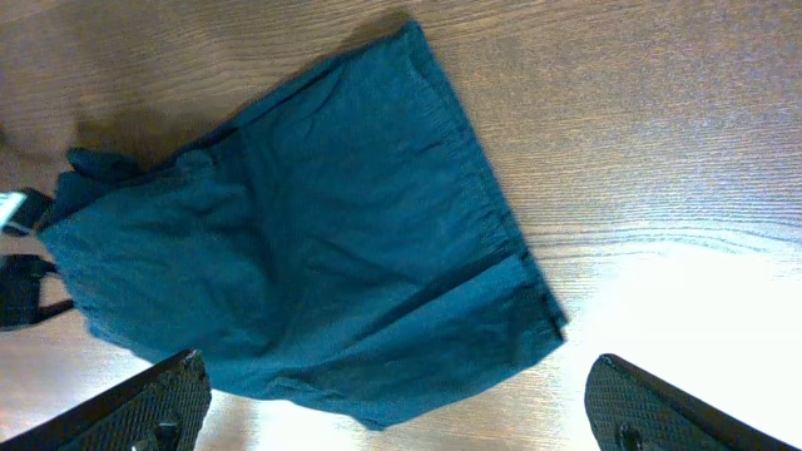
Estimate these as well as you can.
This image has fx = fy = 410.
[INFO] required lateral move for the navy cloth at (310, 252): Left.
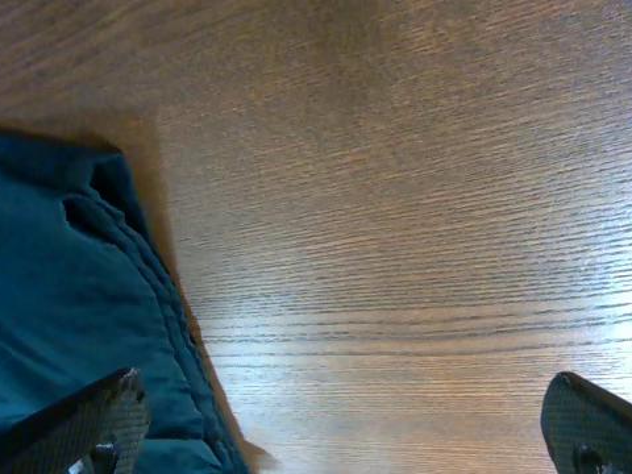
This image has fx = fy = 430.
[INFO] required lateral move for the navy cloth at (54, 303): Left.
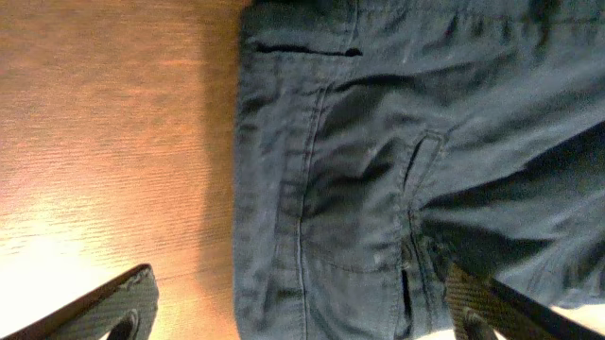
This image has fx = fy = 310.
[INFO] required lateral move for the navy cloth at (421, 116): Right.
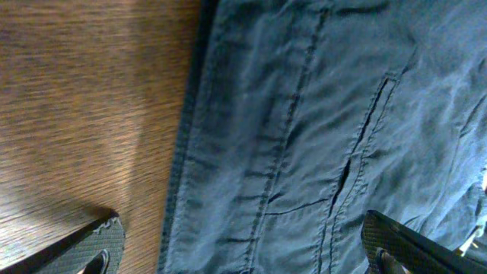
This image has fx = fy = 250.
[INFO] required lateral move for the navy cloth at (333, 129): Right.
